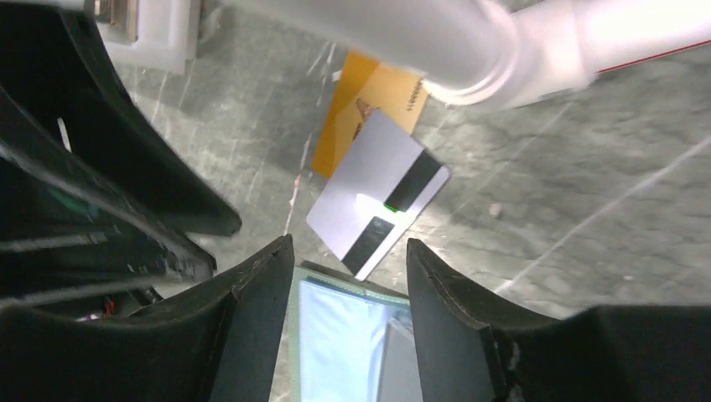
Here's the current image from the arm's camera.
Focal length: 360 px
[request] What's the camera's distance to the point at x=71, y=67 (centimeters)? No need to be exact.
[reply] 15 cm, roughly.
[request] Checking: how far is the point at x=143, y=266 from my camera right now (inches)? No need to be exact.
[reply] I'd estimate 5 in.
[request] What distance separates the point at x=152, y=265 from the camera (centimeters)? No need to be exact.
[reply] I'd say 14 cm.
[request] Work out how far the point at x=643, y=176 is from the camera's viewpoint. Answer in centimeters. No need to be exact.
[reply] The depth is 13 cm.
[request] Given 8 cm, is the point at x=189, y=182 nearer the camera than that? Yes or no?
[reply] no
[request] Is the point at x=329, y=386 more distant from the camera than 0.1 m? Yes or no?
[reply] yes
